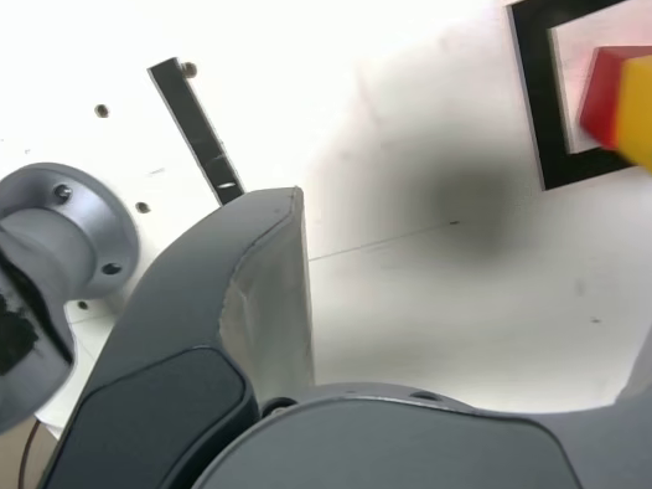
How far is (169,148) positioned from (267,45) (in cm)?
8.8

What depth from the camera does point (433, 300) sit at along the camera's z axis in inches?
13.24

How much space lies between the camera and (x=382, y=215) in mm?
306

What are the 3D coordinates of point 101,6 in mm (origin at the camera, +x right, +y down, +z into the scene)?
(-123, -130, 254)

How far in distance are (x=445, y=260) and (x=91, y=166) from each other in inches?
9.37

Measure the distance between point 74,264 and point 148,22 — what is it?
0.152 meters

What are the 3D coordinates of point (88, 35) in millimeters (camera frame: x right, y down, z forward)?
(-134, -118, 262)

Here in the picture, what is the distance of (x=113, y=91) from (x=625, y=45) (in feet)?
0.909

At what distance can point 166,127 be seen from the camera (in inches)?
11.29

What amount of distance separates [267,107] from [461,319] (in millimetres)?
195

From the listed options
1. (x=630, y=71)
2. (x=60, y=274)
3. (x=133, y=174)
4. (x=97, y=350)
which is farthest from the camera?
(x=97, y=350)

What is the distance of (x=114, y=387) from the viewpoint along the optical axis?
70mm

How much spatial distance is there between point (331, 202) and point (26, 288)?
178 millimetres

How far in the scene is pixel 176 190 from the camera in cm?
30.8

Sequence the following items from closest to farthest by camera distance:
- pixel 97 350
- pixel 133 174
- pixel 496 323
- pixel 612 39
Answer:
pixel 612 39 < pixel 133 174 < pixel 496 323 < pixel 97 350

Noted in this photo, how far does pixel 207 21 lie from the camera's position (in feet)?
0.834

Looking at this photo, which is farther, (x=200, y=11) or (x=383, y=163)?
(x=383, y=163)

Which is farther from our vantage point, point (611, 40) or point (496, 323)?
point (496, 323)

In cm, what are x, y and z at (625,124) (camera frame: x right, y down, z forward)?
(13.3, -5.3, 22.1)

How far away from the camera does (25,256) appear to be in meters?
0.254

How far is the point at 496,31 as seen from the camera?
0.247 meters

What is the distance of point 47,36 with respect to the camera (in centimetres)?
26.4

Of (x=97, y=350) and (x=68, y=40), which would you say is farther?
(x=97, y=350)
